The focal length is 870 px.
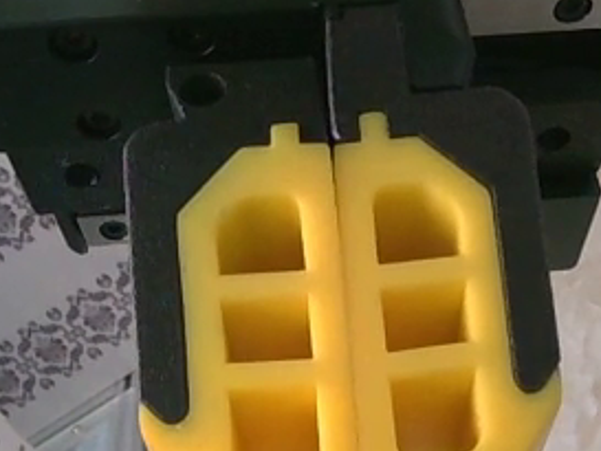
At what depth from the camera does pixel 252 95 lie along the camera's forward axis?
4.57 inches

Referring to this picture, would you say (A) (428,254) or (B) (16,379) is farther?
(B) (16,379)

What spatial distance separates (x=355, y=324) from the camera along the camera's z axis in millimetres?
104

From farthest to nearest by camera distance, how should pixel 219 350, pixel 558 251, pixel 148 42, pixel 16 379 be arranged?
pixel 16 379 → pixel 558 251 → pixel 148 42 → pixel 219 350

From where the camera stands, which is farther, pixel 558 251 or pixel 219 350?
pixel 558 251

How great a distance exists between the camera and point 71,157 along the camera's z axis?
0.462 feet

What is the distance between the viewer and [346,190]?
0.11 meters

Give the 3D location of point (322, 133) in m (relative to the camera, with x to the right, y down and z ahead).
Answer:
(0.003, -0.012, 0.113)

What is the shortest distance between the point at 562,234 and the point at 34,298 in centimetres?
71.7

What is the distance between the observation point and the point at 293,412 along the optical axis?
0.10 metres

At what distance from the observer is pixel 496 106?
0.11 metres

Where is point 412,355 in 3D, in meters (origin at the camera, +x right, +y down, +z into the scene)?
(0.014, 0.016, 0.103)

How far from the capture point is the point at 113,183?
0.15 meters

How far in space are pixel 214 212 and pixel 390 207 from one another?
0.02m

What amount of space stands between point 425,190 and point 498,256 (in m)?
0.01

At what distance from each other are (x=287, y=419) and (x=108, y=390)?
78.7 centimetres

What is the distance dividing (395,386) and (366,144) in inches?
1.22

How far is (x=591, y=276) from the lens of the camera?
58.2cm

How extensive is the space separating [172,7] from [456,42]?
39 mm

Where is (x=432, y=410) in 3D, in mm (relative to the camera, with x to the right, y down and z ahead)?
(16, 23, 105)

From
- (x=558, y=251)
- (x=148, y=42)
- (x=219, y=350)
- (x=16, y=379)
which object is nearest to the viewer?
(x=219, y=350)

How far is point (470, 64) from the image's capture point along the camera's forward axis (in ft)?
0.38
